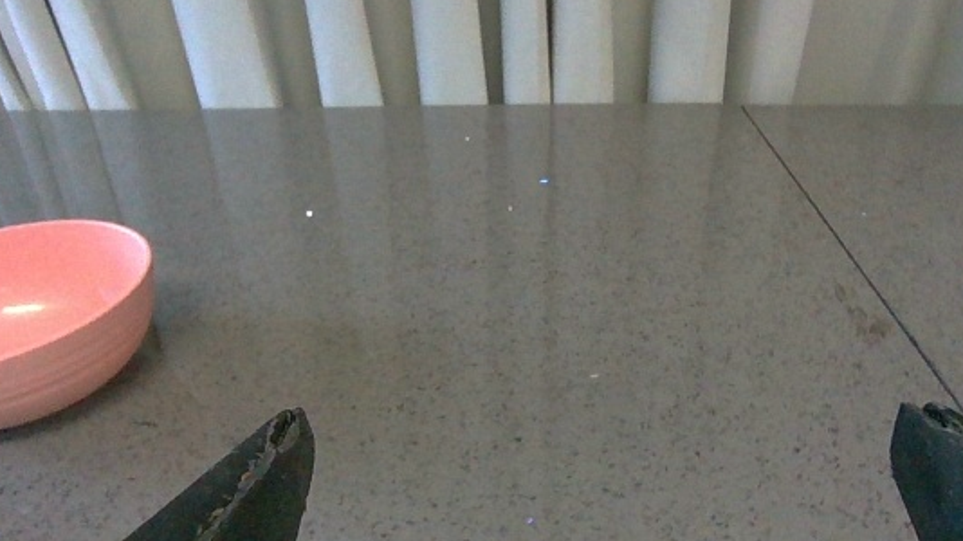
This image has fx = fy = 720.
- Which side would I find the bowl at [35, 321] on relative to my fingers, left or right?
- Left
- The bowl at [35, 321] — depth?
- Approx. 14.7 in
